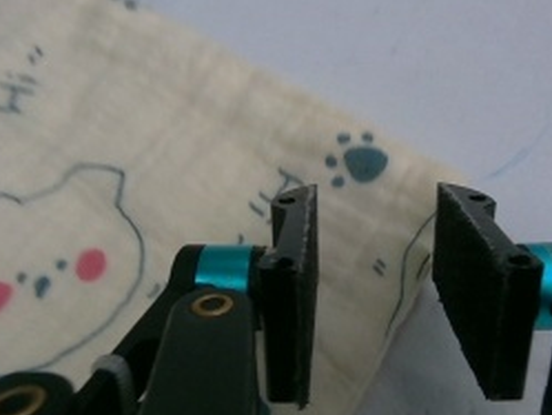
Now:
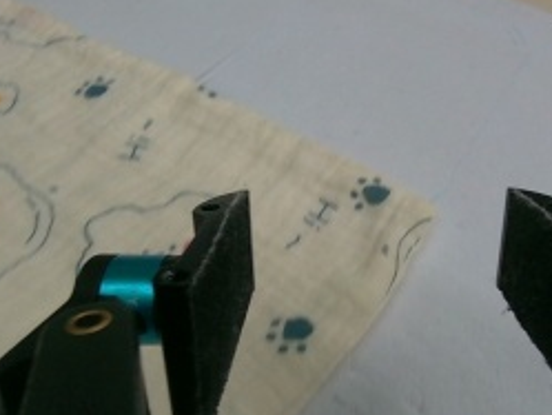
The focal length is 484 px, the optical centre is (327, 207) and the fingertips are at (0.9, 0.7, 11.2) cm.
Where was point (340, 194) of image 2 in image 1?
[308, 160]
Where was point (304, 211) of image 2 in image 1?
[252, 192]
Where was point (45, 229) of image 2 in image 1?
out of view
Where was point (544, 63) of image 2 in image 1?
out of view
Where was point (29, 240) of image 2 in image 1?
out of view
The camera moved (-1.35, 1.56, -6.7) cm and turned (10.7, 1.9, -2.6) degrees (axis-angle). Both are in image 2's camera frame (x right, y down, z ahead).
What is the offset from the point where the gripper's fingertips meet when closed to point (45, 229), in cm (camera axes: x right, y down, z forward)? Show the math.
Match in image 1: out of view, so can't triangulate
Depth by eye ≈ 18.5 cm
Right of the camera = (x - centre x) * depth / focal length = (45 - 327) * 18.5 / 484 = -10.8 cm
Down from the camera = (y - centre y) * depth / focal length = (229 - 207) * 18.5 / 484 = 0.8 cm
Offset = (right, down, depth) - fingertips = (-10.8, 0.8, 18.5) - (0.9, 0.7, 11.2) = (-11.7, 0.1, 7.3) cm
If I closed now, would that point be between the fingertips? no
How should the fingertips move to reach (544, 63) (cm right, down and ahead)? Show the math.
Match in image 1: out of view, so can't triangulate
Depth by eye ≈ 26.1 cm
Right of the camera ≈ 11.8 cm
Down from the camera ≈ -7.9 cm
Offset = (right, down, depth) - fingertips = (11.8, -7.9, 26.1) - (0.9, 0.7, 11.2) = (10.9, -8.6, 14.9) cm
If I closed now, would that point be between the fingertips? no
